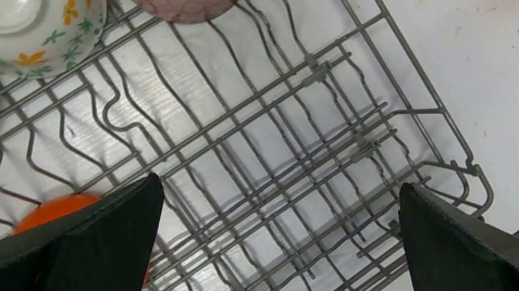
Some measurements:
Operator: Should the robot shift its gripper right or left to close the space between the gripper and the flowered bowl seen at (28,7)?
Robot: left
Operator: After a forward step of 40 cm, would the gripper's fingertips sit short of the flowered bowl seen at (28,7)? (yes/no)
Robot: no
